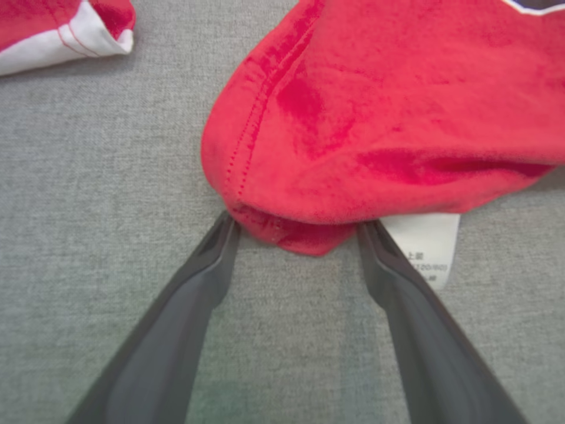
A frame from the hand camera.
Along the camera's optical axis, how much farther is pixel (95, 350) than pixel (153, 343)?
2.2 centimeters.
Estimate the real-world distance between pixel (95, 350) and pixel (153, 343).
3.8 centimeters.
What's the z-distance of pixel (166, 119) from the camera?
11.3 centimeters.
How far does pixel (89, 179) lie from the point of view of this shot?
10.1 centimeters.
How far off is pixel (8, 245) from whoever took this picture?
9.0 centimeters.
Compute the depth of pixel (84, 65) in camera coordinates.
11.9 centimeters.
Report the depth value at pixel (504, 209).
11.8 centimeters.
